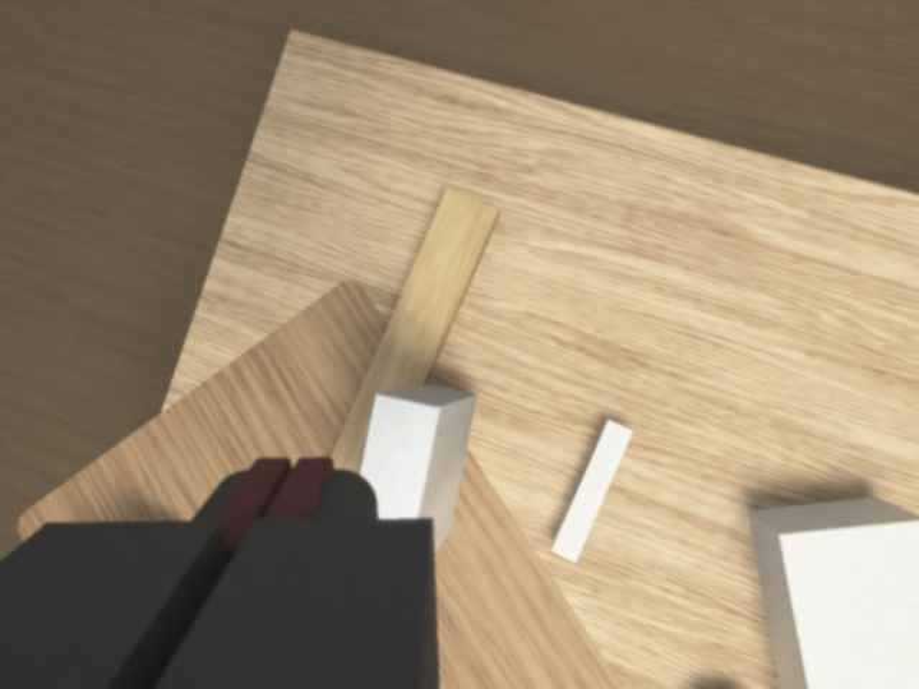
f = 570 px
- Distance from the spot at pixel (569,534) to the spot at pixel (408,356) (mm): 131 millimeters
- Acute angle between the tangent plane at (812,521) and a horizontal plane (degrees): 90°
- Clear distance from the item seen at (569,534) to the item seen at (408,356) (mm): 101 millimeters
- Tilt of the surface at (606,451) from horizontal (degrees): 1°
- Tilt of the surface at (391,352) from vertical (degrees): 90°
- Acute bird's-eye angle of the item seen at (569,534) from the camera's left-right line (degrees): 67°
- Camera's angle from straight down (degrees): 10°
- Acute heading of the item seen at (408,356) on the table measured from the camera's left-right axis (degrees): 66°
